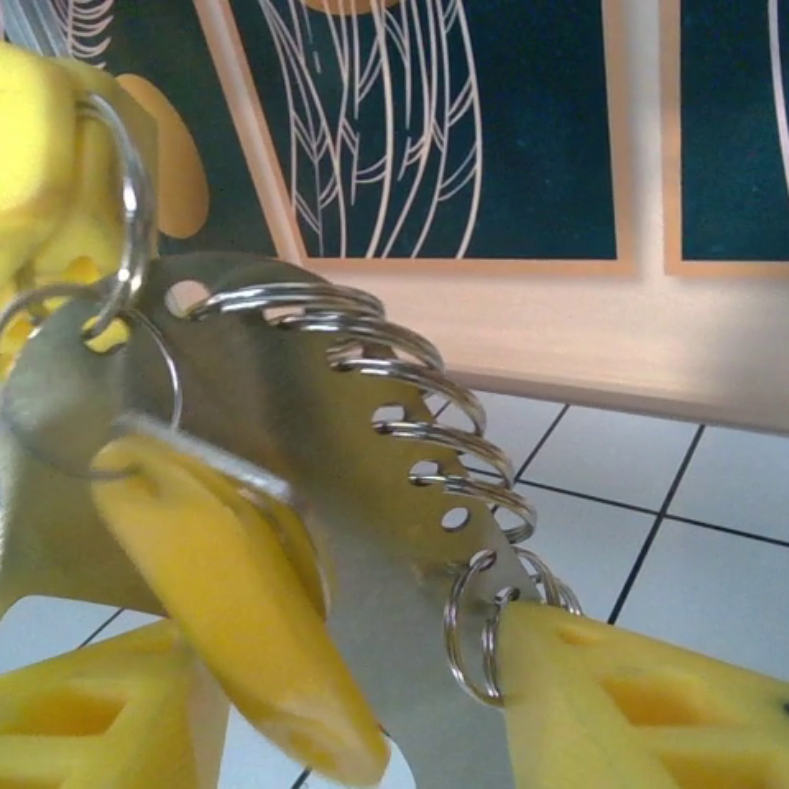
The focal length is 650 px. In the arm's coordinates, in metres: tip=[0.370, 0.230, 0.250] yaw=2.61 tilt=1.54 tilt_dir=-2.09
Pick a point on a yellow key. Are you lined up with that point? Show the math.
Yellow key: at (237, 609)
Where the gripper would land, going straight down: (365, 640)
Gap right in the picture ≈ -0.008 m
Gap up in the picture ≈ -0.016 m (measured in the arm's xy plane; from this camera angle, the point appears above the landing spot)
Picture right, in the arm's axes = (cos(yaw), sin(yaw)) = (cos(2.61), sin(2.61)) = (-0.862, 0.507)
Picture up, in the arm's axes = (-sin(yaw), cos(yaw)) = (-0.507, -0.862)
Move = gap right × picture right + gap up × picture up = -0.008 × (-0.862, 0.507) + (-0.016) × (-0.507, -0.862) = (0.015, 0.010) m
New position = tip + move = (0.370, 0.230) + (0.015, 0.010) = (0.385, 0.240) m
Length of the move = √(0.015² + 0.010²) = 0.018 m
Lined up (within 0.02 m)? 0.018 < 0.02, so yes
